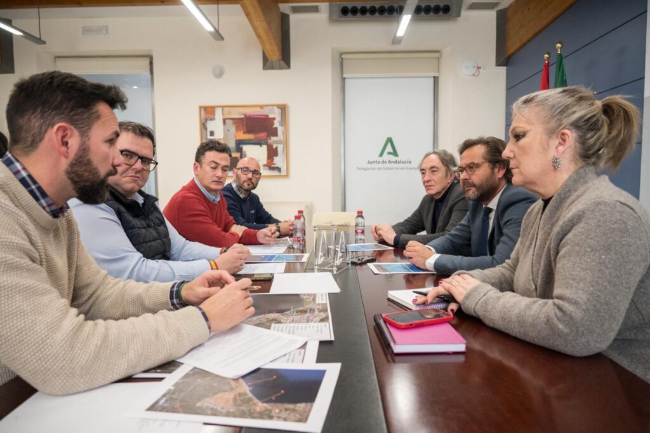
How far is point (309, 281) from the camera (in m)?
1.54
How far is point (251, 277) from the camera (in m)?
1.62
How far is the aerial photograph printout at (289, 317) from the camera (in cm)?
116.2
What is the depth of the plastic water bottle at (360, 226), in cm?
291.4
